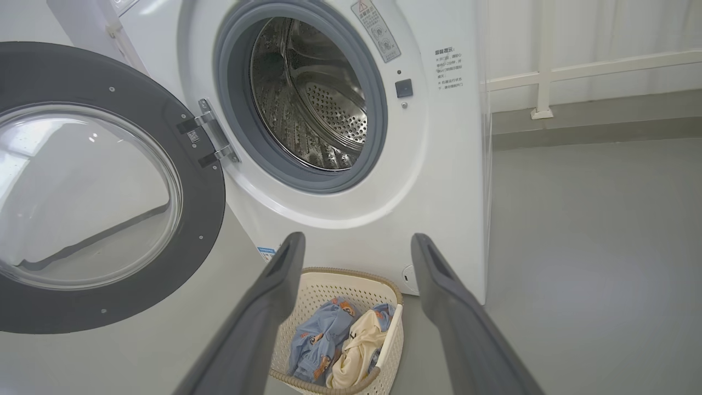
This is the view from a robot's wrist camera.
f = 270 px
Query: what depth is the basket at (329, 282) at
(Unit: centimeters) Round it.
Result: About 62cm
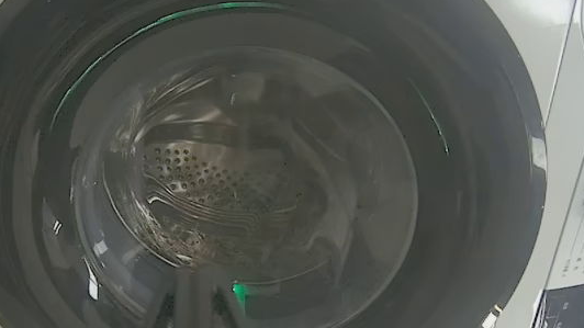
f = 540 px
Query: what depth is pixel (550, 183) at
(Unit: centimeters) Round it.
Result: About 48cm
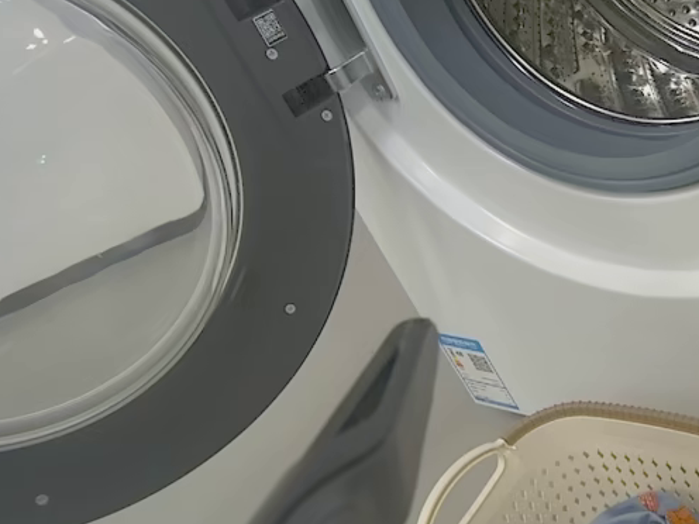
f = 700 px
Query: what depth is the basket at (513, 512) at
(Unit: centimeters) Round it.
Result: About 55cm
